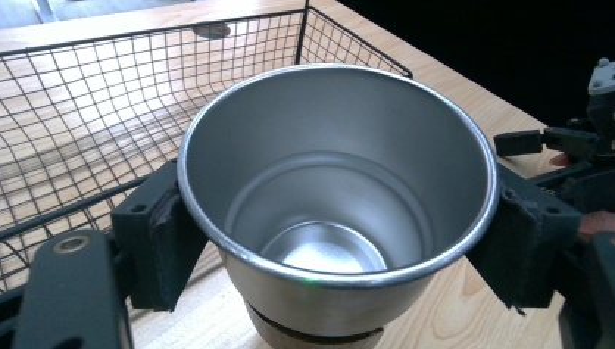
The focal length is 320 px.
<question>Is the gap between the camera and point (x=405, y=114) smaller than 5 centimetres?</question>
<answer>No.</answer>
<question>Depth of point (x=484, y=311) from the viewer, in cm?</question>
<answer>22.1 centimetres.</answer>
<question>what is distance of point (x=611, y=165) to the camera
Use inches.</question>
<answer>8.8 inches.</answer>
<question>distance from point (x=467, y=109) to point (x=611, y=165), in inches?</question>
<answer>7.3 inches.</answer>
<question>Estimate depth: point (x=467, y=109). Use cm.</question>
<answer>39.2 centimetres.</answer>
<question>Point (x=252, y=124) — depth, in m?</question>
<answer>0.099 metres.</answer>
